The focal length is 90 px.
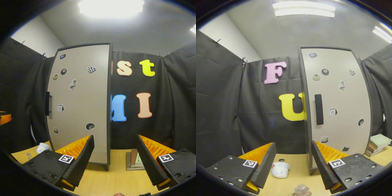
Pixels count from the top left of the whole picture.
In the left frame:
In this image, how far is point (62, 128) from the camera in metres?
0.435

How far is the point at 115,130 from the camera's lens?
91.7cm

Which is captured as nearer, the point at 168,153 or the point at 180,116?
the point at 168,153

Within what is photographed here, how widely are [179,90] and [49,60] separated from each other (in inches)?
67.56

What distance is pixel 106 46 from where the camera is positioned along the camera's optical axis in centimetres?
44.6

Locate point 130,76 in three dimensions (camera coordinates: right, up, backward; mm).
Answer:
(379, 302, -973)

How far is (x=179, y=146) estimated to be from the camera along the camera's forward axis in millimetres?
457

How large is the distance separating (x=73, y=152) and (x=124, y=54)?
127.8cm

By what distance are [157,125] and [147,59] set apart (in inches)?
39.31

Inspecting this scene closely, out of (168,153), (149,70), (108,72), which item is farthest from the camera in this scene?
(149,70)

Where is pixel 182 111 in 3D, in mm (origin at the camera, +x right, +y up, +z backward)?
(836, -157, -560)

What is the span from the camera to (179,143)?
47.1cm

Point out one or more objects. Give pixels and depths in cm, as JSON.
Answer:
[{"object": "handle", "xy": [47, 103], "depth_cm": 41.7}]

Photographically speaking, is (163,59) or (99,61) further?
(163,59)

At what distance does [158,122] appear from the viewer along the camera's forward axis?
785 mm

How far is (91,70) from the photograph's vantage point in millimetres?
440

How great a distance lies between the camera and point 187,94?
0.535 m

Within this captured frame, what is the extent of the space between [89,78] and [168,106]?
35.37 inches
